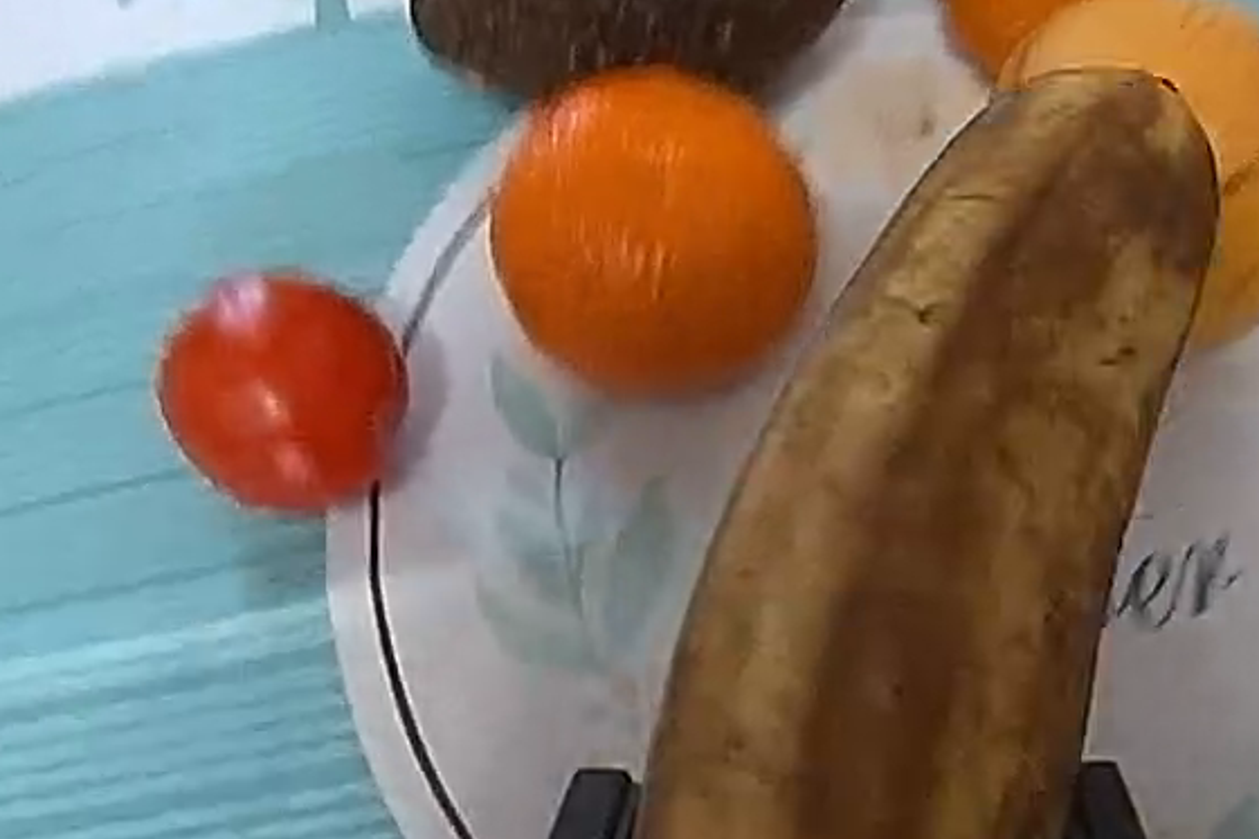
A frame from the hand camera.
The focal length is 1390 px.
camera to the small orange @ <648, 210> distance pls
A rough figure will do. 0.18 m.
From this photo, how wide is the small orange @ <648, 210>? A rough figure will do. 0.04 m.
